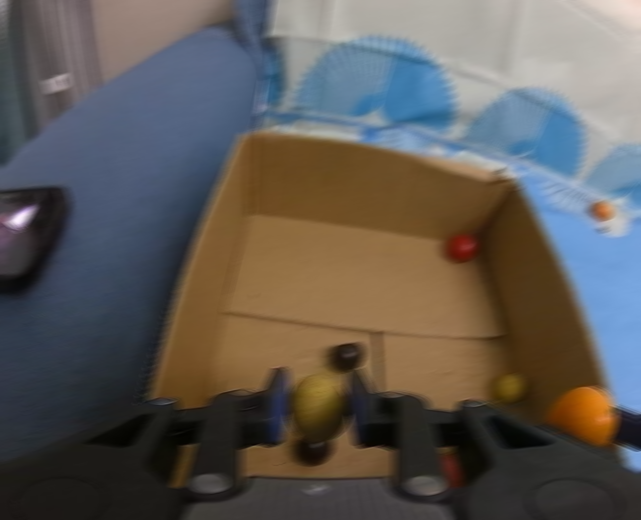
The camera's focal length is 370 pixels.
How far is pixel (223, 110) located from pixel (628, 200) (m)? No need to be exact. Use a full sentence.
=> In the real scene, pixel (223, 110) and pixel (628, 200) are separated by 0.84 m, point to point.
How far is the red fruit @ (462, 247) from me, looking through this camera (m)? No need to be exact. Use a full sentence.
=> The red fruit @ (462, 247) lies at roughly 0.38 m from the camera.
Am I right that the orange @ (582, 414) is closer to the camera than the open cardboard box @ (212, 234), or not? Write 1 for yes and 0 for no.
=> 1
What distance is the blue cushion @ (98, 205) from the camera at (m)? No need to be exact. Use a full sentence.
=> Measured from the camera, the blue cushion @ (98, 205) is 0.22 m away.
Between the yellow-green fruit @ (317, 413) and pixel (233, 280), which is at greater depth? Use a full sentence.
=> In this photo, of the yellow-green fruit @ (317, 413) and pixel (233, 280), the more distant one is pixel (233, 280).
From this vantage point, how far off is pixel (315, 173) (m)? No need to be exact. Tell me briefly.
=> Along the camera's viewing axis, pixel (315, 173) is 0.36 m out.
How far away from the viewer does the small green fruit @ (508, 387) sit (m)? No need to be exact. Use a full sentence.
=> The distance between the lens and the small green fruit @ (508, 387) is 0.27 m.
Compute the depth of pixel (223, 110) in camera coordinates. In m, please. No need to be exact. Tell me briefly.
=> The depth of pixel (223, 110) is 0.40 m.
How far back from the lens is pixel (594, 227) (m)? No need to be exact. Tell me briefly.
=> The depth at pixel (594, 227) is 0.53 m.
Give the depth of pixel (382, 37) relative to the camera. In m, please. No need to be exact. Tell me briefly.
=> The distance from the camera to pixel (382, 37) is 0.51 m.
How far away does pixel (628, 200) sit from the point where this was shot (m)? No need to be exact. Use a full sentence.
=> The estimated depth of pixel (628, 200) from the camera is 0.61 m.
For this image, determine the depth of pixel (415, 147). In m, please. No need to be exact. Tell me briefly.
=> Looking through the camera, pixel (415, 147) is about 0.59 m away.
